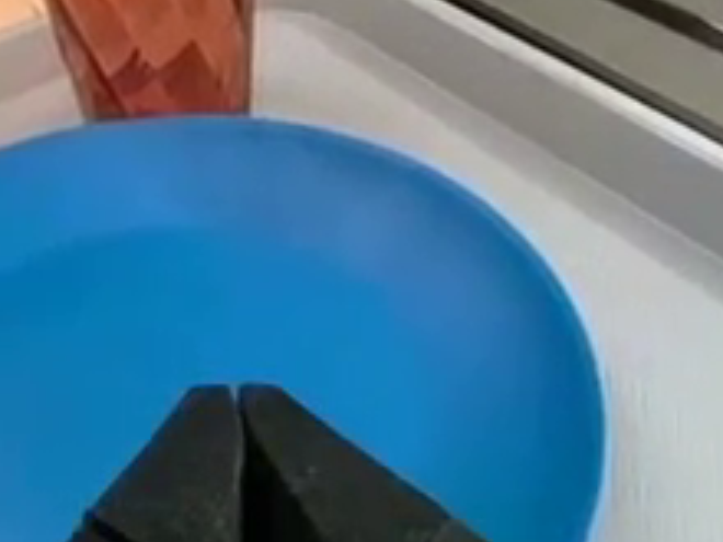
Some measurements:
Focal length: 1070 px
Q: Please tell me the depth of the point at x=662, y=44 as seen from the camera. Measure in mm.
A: 2081
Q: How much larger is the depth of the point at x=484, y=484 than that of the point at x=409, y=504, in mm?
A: 198
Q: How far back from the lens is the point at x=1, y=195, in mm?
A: 332
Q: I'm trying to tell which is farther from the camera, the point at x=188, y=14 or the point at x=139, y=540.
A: point at x=188, y=14
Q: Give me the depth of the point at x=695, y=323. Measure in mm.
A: 325
